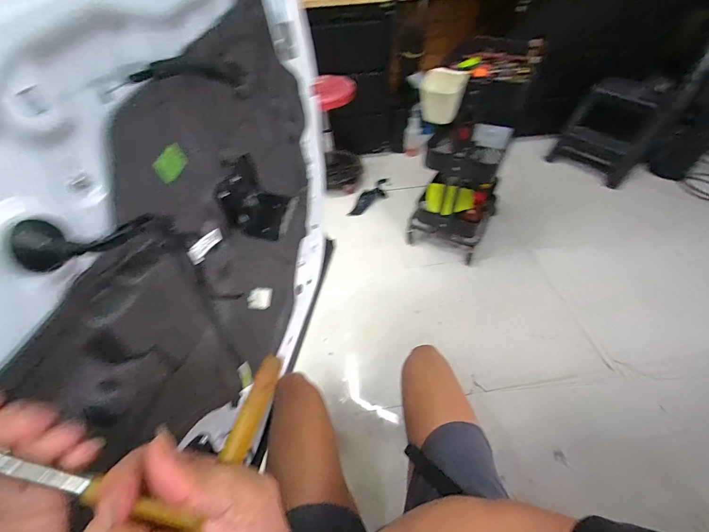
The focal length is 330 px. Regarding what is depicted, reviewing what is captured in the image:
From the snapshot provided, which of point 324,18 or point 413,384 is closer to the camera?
point 413,384

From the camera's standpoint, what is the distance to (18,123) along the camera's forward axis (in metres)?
0.238

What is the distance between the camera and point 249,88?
509 millimetres

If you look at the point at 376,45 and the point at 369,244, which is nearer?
the point at 369,244

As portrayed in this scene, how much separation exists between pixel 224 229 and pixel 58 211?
0.208 meters

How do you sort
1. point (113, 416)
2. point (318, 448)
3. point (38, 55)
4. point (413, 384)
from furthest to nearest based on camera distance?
point (413, 384), point (318, 448), point (113, 416), point (38, 55)

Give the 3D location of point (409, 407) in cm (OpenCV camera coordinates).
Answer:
(11.0, 28.3, 65.6)

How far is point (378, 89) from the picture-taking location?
78.71 inches

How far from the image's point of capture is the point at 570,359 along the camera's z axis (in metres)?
1.273

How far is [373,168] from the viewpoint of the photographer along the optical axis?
1.933 meters

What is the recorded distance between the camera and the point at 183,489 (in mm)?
160

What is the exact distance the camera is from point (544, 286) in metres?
1.344

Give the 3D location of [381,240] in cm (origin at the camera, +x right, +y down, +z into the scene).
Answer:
(13.0, -12.3, 157.1)

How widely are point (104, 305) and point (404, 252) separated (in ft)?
4.637

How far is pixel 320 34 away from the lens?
192.9cm

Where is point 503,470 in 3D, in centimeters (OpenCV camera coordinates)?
(46.6, 63.8, 102.4)

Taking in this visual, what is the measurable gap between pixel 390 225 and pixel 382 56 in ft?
3.315

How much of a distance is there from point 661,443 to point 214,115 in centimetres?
149.8

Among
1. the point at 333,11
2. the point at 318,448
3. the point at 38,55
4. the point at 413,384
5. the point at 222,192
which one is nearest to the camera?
the point at 38,55

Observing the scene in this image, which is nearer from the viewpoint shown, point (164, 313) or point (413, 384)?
point (164, 313)

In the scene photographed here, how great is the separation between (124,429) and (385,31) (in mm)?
2061

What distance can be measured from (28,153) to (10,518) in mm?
239

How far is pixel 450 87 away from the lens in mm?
1035
